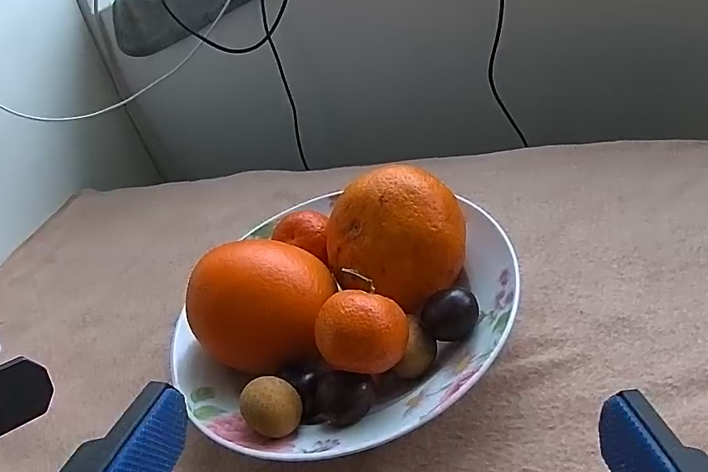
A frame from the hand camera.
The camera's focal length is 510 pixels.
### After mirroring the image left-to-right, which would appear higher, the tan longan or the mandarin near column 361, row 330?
The mandarin.

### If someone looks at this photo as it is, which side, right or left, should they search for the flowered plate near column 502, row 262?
Right.

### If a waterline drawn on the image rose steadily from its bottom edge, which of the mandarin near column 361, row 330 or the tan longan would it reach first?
The tan longan.

